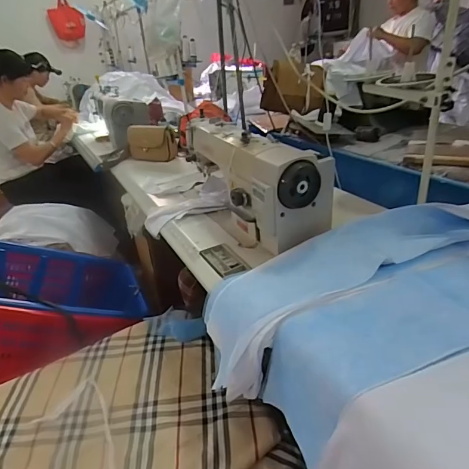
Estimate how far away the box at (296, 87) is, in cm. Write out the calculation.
Edges: (263, 87), (323, 87)
True size ≈ 25.1 cm
Size in pixels = 323 − 263 = 60 px
Focal length ≈ 370 px
Distance = focal length × true size / size in pixels = 370 × 25.1 / 60 = 154.8 cm
